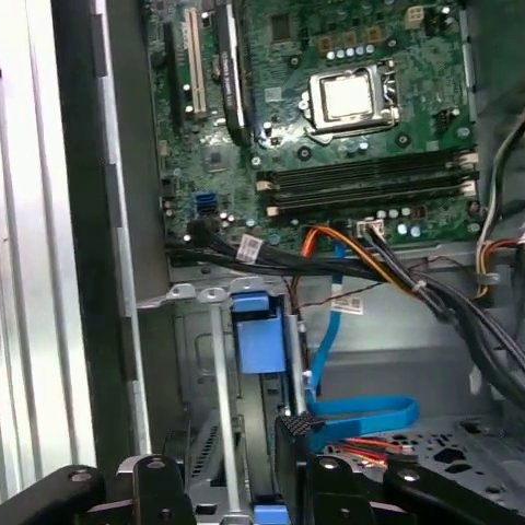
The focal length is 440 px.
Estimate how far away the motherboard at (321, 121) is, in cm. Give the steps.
Real size ≈ 24.9 cm
Edges: (157, 127), (474, 116)
Size in the image = √((474 − 157)² + (127 − 116)²) = 317 px
Distance = focal length × real size / size in the image = 440 × 24.9 / 317 = 34.6 cm
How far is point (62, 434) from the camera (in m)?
0.407
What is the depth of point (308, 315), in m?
0.364
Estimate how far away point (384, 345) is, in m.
0.357
